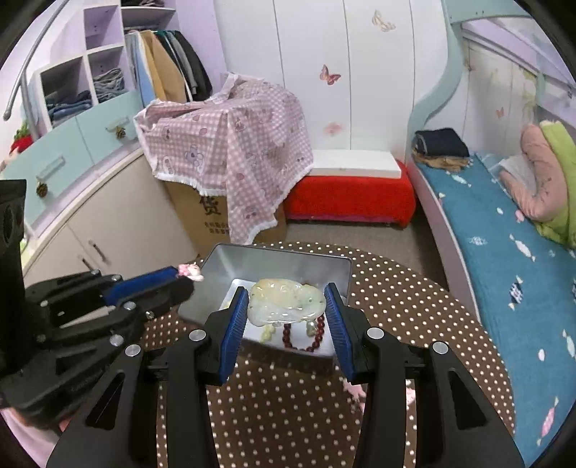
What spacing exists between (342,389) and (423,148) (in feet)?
4.063

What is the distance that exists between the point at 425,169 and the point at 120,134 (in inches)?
59.70

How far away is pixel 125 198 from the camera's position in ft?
2.376

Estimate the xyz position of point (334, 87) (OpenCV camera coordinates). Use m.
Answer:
(0.301, -0.914, 1.089)

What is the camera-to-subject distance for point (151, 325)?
243 millimetres

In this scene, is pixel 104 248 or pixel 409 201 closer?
pixel 104 248

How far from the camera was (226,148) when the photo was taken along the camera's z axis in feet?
2.290

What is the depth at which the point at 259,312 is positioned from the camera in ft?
0.384

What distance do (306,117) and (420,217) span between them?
1017 millimetres

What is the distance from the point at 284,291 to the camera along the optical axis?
0.399 feet

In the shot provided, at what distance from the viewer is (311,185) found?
1189 mm

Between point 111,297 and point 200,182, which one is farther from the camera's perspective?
point 200,182

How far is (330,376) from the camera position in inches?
7.12

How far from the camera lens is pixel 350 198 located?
1.202 m

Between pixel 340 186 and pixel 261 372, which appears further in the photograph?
pixel 340 186

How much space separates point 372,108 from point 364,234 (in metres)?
0.801

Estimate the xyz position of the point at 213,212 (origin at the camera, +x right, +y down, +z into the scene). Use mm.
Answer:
(-323, -125, 981)
